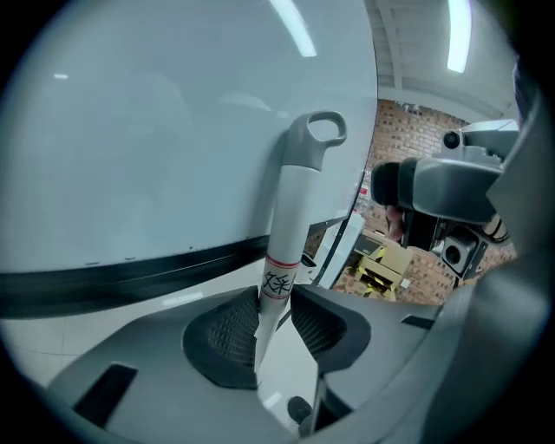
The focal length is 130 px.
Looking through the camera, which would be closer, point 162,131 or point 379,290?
point 162,131

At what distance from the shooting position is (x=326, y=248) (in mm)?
1247

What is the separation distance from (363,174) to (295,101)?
2.828 ft

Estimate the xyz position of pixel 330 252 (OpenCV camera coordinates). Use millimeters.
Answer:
(420, 263, 876)

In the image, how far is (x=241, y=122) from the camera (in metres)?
0.072

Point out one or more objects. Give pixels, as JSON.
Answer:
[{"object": "white broom handle", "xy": [286, 217]}]

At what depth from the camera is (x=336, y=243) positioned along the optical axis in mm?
852

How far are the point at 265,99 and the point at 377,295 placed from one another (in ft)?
4.713

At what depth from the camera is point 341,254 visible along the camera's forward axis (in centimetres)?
114.4

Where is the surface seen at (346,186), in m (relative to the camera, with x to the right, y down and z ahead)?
(0.269, -0.110, 0.432)

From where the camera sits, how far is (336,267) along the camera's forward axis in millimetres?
1156

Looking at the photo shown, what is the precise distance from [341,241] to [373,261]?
1.135 ft

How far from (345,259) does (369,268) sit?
236 mm

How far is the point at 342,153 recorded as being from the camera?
268mm

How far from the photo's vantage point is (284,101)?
88 millimetres

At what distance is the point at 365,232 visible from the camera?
41.56 inches
